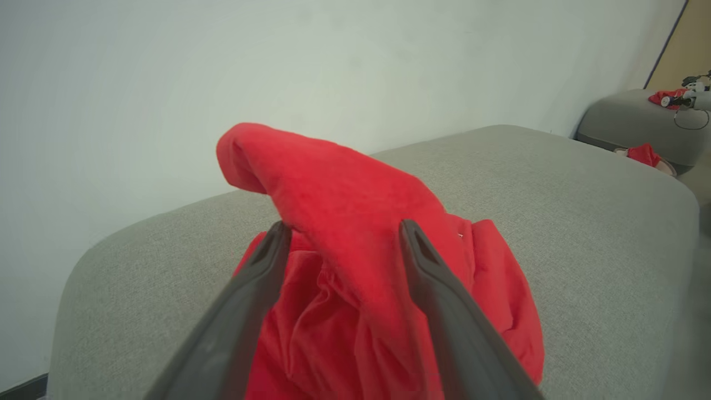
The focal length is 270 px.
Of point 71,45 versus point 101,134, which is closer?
point 71,45

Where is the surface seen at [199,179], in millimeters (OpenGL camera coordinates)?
(-252, 69, -432)

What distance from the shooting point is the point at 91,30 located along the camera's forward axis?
278 mm

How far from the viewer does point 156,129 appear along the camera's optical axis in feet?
1.197

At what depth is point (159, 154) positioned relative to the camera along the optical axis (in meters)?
0.384

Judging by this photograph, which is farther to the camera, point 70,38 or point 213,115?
point 213,115

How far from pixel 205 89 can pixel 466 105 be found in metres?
0.553

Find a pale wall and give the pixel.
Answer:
(166,83)

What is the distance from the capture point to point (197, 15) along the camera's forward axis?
1.049 feet

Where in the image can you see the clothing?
[344, 183]

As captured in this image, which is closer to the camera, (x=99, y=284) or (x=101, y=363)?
(x=101, y=363)

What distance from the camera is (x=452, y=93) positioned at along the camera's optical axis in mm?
603

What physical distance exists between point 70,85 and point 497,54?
0.758m

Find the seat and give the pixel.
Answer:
(556, 195)

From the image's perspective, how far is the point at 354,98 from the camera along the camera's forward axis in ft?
1.619

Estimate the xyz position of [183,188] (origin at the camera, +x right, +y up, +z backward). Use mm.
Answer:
(-275, 53, -426)

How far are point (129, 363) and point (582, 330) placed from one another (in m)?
0.344

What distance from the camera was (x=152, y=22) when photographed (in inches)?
11.91

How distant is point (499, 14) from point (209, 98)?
59.1 cm

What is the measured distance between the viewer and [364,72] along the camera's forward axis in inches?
18.67
